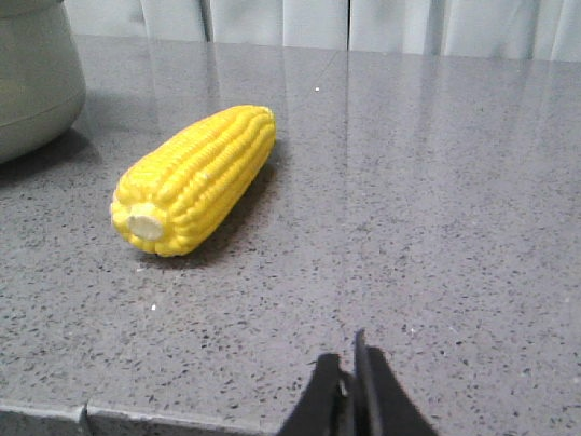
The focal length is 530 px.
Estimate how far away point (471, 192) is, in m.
0.350
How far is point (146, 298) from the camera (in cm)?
24.6
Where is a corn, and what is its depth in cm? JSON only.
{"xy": [193, 178], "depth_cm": 26.1}
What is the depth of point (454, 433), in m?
0.185
